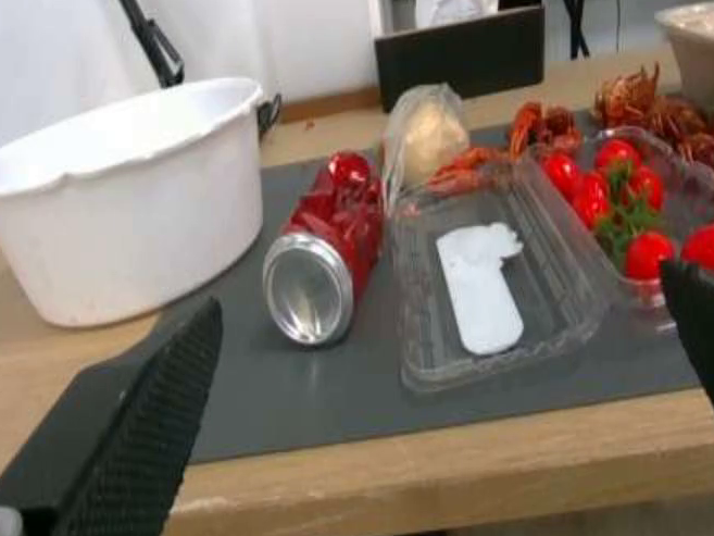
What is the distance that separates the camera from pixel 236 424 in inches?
11.35

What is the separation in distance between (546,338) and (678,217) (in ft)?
0.45

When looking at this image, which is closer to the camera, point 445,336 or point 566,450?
point 566,450

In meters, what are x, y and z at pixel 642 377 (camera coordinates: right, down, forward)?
(0.138, 0.040, 0.248)

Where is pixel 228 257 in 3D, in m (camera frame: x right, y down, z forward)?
(-0.101, -0.006, 0.434)

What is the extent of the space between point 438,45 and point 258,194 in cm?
36.6

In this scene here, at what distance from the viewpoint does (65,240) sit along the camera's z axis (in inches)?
14.66

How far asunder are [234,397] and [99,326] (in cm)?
16.4

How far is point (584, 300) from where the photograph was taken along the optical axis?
0.911 ft

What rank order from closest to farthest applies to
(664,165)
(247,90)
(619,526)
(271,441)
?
(271,441) → (664,165) → (247,90) → (619,526)

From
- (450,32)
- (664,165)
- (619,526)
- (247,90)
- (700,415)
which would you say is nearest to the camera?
(700,415)

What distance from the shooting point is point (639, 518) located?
108.6 cm

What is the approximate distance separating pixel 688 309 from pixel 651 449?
0.441 ft

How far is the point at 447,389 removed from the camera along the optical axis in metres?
0.27

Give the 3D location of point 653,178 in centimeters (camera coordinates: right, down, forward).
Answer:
(19.8, -4.4, 34.0)

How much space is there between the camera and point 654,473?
218 millimetres

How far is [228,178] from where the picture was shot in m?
0.41

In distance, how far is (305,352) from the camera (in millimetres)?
326

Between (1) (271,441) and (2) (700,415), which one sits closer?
(2) (700,415)

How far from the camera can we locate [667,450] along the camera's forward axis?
21.6cm

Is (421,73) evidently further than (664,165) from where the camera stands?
Yes

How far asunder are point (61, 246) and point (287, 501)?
0.23 meters

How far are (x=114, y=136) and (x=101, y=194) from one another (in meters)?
0.21
